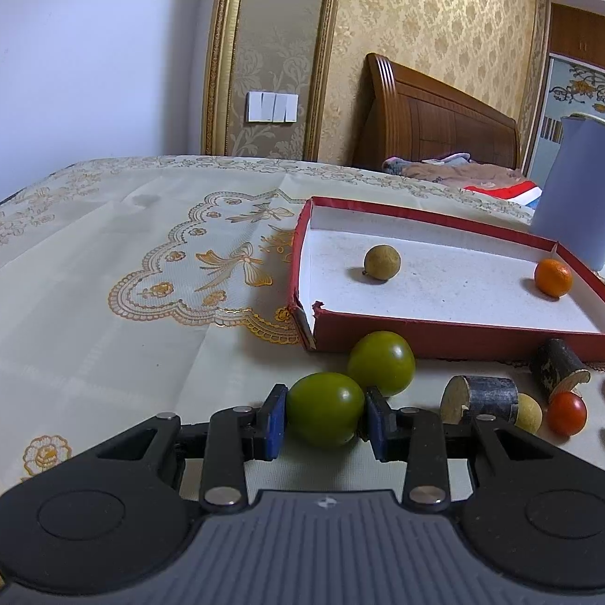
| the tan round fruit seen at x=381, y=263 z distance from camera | 26.8 centimeters |
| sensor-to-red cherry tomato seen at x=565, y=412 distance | 16.1 centimeters |
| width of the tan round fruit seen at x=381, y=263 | 2.9 centimeters |
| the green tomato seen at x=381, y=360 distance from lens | 15.7 centimeters |
